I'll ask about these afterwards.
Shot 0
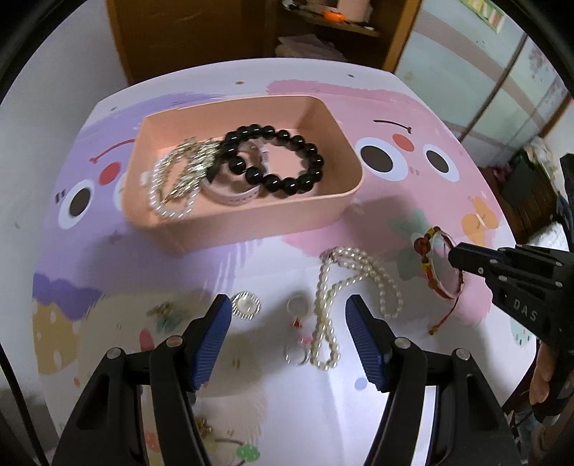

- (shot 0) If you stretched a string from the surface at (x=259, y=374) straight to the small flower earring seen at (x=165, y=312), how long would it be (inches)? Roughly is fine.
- The distance is about 3 inches.
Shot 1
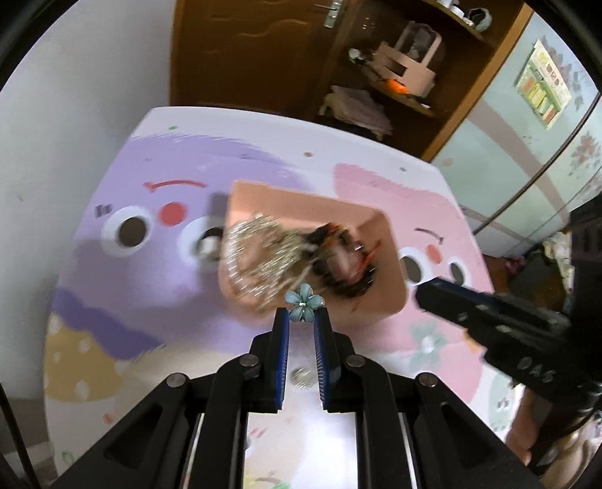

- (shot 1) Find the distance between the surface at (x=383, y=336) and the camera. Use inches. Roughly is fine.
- 9 inches from the camera.
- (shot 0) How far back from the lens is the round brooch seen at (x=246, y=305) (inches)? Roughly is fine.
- Maybe 6 inches.
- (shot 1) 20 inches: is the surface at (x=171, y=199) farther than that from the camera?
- No
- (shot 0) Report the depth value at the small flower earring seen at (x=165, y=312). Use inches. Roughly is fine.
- About 6 inches from the camera.
